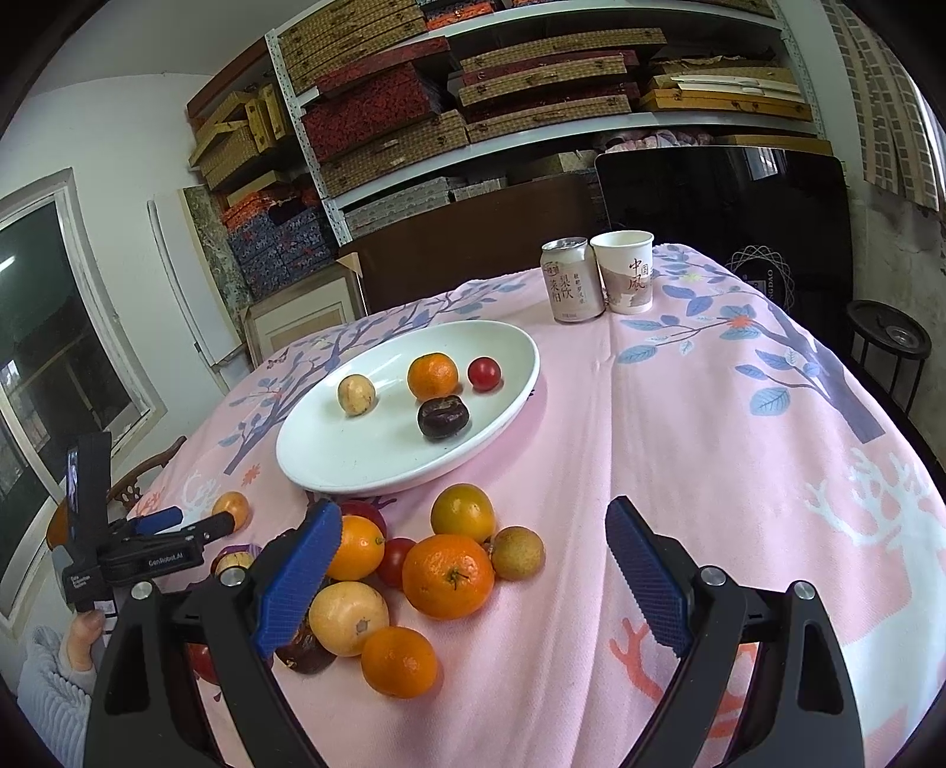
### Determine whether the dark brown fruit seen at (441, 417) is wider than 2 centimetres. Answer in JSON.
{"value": true}

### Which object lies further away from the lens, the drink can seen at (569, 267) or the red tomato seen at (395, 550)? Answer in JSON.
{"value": "drink can"}

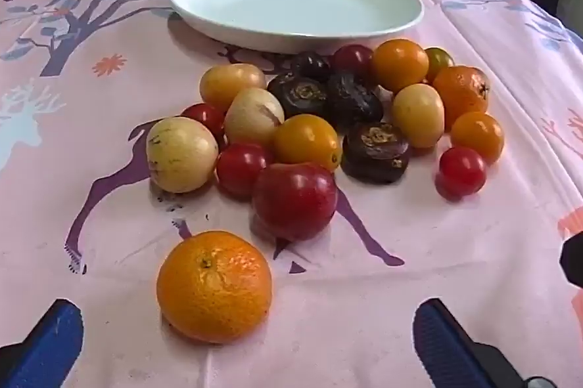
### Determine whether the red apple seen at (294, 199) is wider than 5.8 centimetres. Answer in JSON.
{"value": false}

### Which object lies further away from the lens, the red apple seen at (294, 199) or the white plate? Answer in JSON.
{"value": "white plate"}

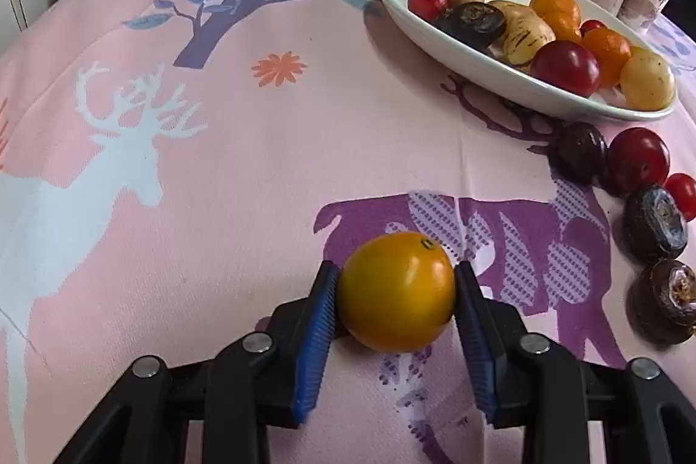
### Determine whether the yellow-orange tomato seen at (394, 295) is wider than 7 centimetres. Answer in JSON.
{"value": false}

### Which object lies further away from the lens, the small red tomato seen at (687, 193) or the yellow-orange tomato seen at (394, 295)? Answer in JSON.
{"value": "small red tomato"}

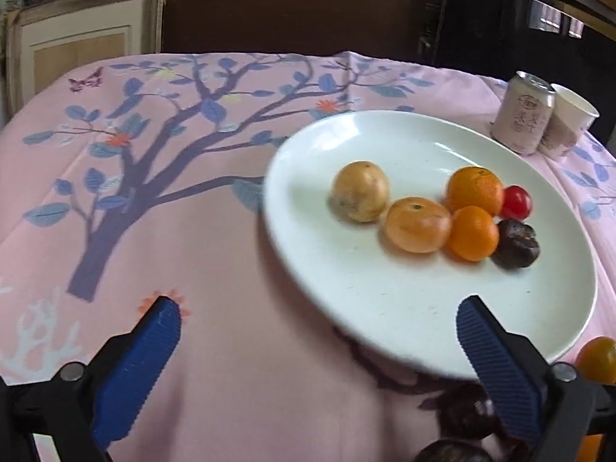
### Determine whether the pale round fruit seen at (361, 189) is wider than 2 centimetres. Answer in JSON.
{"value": true}

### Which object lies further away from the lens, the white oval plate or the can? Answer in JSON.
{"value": "can"}

